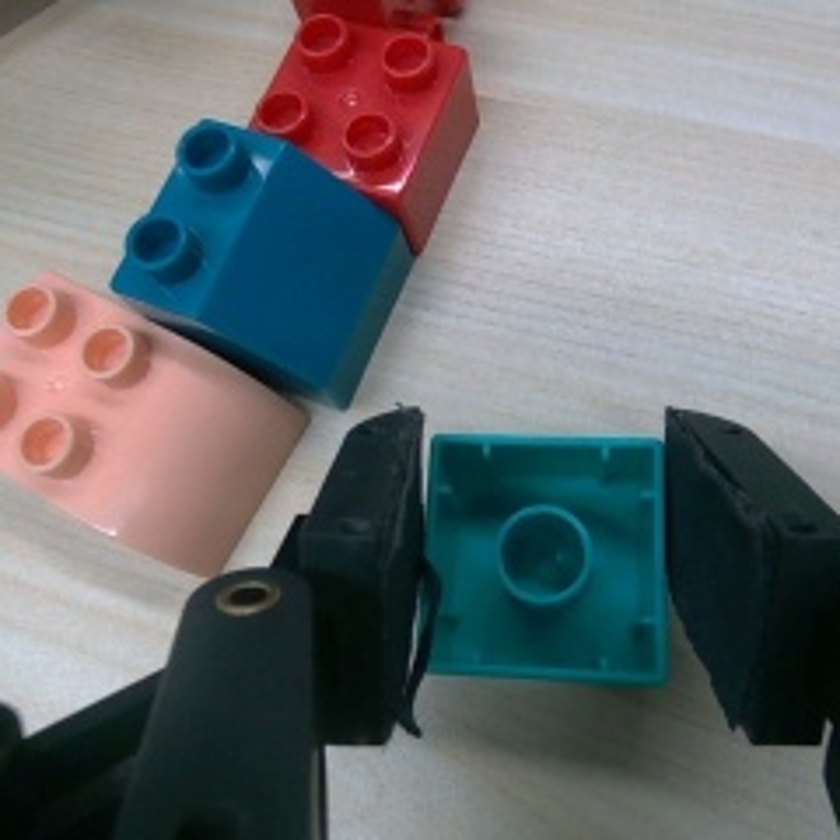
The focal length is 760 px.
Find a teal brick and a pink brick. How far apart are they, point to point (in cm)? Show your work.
Teal brick: at (544, 561), depth ≈ 9.5 cm
Pink brick: at (113, 421), depth ≈ 11.7 cm
Gap across the image ≈ 6.7 cm
Depth gap = 11.7 − 9.5 = 2.2 cm
Straight-line distance = √(gap across the image² + depth gap²) = √(6.7² + 2.2²) = 7.1 cm
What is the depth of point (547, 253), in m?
0.139
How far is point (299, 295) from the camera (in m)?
0.118
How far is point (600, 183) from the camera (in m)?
0.142
